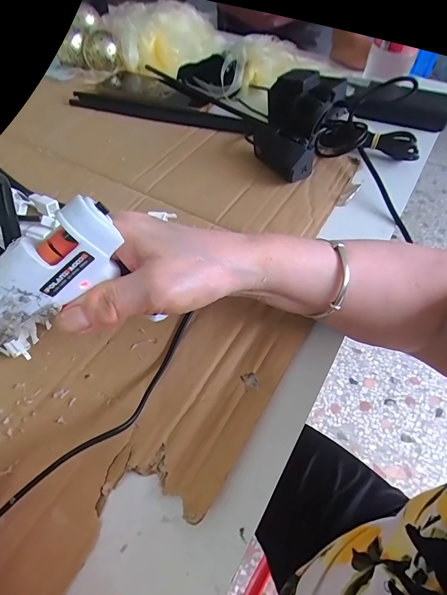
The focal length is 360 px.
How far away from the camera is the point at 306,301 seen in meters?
0.25

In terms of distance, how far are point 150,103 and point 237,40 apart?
25.8 centimetres

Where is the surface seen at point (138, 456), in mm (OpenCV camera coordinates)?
(-55, 103, 230)

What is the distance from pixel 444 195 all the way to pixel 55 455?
6.569ft

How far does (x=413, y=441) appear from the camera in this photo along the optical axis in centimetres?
99.2

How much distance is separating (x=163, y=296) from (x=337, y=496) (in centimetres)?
36.2

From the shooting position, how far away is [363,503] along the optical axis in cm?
40.7

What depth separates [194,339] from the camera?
28.1cm

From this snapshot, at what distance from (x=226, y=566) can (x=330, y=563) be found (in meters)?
0.12

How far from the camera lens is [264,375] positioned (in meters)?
0.26

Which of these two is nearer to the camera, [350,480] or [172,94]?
[350,480]

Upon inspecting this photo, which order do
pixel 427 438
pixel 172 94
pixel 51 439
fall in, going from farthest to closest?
1. pixel 427 438
2. pixel 172 94
3. pixel 51 439

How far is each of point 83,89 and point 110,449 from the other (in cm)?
51.9

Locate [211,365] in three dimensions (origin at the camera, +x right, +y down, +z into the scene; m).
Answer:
(-0.009, 0.052, 0.271)

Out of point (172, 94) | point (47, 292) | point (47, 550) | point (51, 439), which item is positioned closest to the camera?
point (47, 292)

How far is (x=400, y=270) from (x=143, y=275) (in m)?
0.18

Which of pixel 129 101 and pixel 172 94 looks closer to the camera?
pixel 129 101

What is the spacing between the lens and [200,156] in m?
0.46

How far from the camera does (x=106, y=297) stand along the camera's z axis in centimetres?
18.3

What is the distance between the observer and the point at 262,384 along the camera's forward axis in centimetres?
25.6

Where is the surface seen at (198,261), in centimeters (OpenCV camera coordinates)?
(-1.4, -2.0, 19.4)

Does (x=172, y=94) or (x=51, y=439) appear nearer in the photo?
(x=51, y=439)

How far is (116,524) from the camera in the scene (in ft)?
0.70
